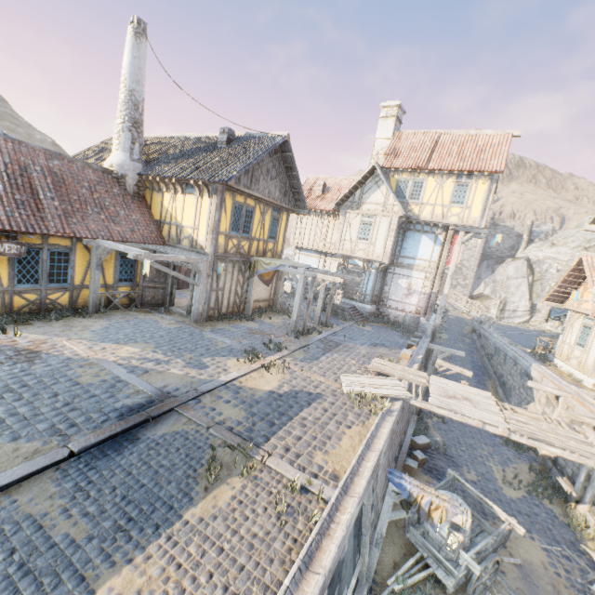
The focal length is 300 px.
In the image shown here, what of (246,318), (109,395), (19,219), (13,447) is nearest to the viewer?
(13,447)

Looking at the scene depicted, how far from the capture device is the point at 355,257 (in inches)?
808

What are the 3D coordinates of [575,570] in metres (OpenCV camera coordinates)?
(7.74, 7.58, 8.27)

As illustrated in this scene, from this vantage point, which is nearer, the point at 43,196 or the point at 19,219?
the point at 19,219

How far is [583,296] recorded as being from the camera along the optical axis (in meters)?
16.1

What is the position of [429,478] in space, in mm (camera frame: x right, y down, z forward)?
(4825, 6586, 10836)

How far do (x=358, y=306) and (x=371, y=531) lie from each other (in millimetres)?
14061

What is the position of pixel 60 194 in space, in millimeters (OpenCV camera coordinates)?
(-8637, -3750, 10859)

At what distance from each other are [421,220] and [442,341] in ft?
38.7

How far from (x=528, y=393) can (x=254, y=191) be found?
1742 centimetres

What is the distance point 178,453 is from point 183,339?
580 cm

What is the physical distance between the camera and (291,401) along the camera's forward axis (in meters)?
7.95

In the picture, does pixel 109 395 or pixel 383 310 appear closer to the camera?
pixel 109 395

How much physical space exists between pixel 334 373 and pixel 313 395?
2006mm

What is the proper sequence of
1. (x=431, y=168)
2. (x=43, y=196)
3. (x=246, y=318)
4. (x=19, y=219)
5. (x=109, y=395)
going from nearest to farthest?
(x=109, y=395), (x=19, y=219), (x=43, y=196), (x=246, y=318), (x=431, y=168)

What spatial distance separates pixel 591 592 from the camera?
301 inches

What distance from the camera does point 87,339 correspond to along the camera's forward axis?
933 centimetres

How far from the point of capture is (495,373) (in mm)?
20594

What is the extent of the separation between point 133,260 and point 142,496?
10.7 metres

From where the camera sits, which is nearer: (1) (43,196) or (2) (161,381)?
(2) (161,381)

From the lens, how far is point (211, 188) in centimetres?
1220

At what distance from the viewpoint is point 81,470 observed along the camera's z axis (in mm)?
4727

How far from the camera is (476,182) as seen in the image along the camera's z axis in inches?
672
